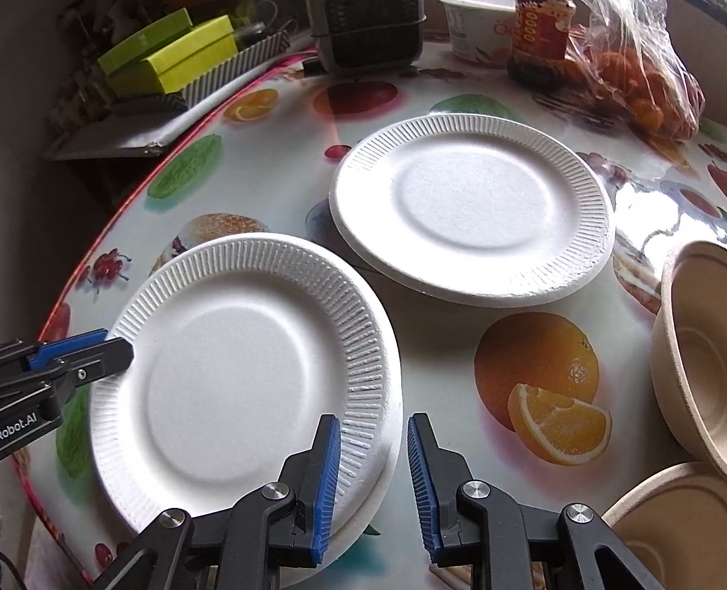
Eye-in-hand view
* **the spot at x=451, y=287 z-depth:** 154 millimetres
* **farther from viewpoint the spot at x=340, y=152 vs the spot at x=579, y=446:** the spot at x=340, y=152
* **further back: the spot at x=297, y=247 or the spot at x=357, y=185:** the spot at x=357, y=185
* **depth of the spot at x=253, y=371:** 157 millimetres
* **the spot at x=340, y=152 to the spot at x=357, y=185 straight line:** 64 millimetres
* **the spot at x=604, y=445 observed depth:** 120 millimetres
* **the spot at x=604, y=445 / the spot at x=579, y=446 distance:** 14 millimetres
